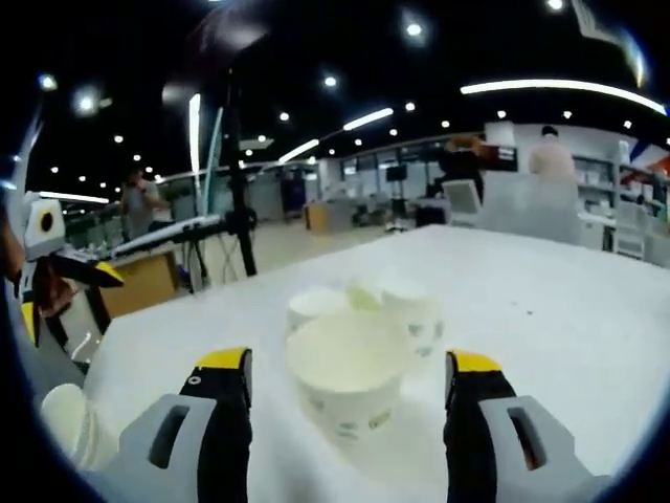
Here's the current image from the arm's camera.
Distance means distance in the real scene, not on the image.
direct distance the spot at x=342, y=225–the spot at x=362, y=100: 3.04 m
the spot at x=363, y=148 camera depth: 5.16 m
the spot at x=385, y=95 depth from viewpoint: 3.36 m
measured depth of the spot at x=342, y=225: 5.52 m
the spot at x=385, y=95 to the spot at x=419, y=150 dist: 1.86 m
the spot at x=363, y=148 to the spot at x=519, y=350 straight line: 5.73 m
the spot at x=298, y=345 distance from lens: 0.12 m
